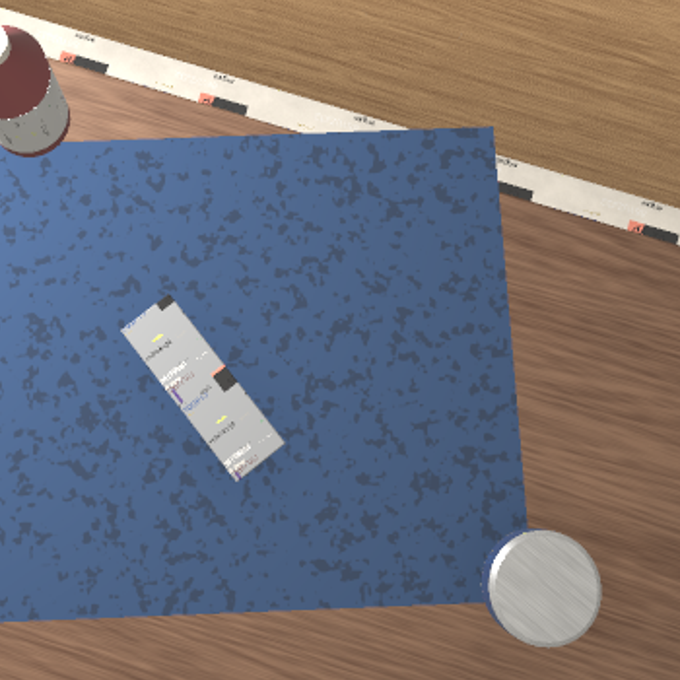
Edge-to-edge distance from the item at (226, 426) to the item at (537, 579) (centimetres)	18
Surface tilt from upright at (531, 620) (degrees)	90
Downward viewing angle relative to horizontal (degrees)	82
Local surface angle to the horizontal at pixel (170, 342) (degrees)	0
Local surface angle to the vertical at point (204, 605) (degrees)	89
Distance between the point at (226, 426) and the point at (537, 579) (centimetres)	27
